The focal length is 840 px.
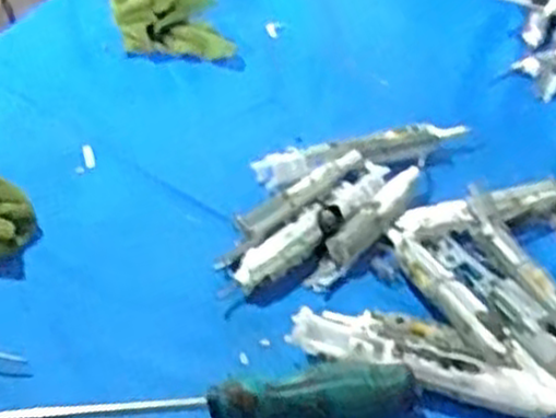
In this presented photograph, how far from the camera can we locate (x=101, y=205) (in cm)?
56.4

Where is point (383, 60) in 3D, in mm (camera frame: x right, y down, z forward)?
(90, -127, 722)

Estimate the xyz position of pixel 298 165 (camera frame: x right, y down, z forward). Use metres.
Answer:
(0.014, -0.030, 0.592)

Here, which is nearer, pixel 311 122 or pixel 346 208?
pixel 346 208

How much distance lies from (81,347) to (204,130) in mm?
212

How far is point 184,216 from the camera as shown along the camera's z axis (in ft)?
1.852

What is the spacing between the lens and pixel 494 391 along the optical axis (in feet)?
1.555

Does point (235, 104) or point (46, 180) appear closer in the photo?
point (46, 180)

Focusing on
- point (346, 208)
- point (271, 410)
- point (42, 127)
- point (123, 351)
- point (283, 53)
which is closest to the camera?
point (271, 410)

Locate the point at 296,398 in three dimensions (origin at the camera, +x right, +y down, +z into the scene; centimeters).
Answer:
(0.9, 9.8, 45.2)

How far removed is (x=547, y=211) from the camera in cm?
59.3

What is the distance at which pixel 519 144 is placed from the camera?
66.8 cm

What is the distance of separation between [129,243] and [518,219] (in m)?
0.263

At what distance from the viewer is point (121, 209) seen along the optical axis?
1.841 feet

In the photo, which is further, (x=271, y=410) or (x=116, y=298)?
(x=116, y=298)

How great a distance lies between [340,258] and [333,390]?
11.1cm

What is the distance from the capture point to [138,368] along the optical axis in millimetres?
496

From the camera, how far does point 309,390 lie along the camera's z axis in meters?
0.453

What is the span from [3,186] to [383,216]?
0.820 feet

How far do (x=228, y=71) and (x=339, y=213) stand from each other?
197 mm

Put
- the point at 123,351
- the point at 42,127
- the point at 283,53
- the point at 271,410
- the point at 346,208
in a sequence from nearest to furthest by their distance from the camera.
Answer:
1. the point at 271,410
2. the point at 123,351
3. the point at 346,208
4. the point at 42,127
5. the point at 283,53

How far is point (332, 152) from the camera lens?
0.595 metres

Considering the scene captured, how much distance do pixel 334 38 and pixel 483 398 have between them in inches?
14.64
